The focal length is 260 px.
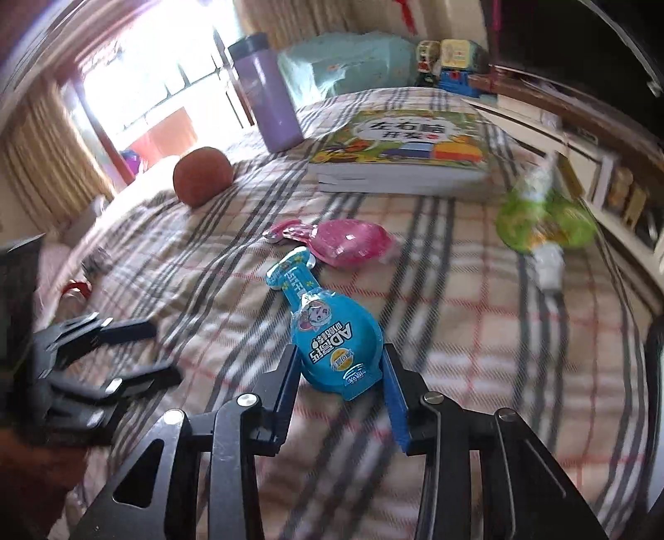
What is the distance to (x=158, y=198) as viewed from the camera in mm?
387

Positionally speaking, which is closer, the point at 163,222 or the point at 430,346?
the point at 430,346

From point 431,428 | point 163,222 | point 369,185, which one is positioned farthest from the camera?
point 163,222

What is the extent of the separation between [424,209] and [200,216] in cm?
25.6

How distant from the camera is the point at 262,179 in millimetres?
279

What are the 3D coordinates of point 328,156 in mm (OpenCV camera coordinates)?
(-7, -119, 216)

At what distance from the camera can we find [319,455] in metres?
0.09

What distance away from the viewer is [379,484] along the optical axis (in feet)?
0.27

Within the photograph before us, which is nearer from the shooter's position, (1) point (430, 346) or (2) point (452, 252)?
(1) point (430, 346)

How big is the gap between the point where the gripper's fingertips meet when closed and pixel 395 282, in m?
0.05

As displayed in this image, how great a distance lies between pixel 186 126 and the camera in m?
2.23

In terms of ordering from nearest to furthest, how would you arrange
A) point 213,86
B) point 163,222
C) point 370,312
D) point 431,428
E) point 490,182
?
point 431,428
point 370,312
point 490,182
point 163,222
point 213,86

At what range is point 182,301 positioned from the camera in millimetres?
189

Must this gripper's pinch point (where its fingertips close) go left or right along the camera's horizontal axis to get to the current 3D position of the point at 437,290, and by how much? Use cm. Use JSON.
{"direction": "right", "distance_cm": 5.6}

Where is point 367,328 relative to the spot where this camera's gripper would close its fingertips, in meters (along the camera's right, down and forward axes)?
(0.013, -0.017, -0.019)

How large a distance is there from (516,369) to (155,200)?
1.870 feet

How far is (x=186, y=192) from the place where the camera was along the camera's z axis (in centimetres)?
29.0

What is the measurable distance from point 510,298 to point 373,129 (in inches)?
8.83

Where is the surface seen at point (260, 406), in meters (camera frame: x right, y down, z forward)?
(-0.023, 0.038, 0.071)

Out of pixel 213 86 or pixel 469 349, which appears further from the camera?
pixel 213 86

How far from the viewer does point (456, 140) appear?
0.20m

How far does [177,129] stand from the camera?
85.71 inches

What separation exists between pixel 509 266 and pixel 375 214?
106 mm

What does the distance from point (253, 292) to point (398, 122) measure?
242 mm

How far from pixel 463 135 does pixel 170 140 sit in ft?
10.70

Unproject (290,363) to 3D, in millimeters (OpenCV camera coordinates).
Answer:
(-18, 31, 96)

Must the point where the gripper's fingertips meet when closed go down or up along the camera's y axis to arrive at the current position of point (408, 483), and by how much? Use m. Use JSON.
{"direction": "down", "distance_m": 0.047}
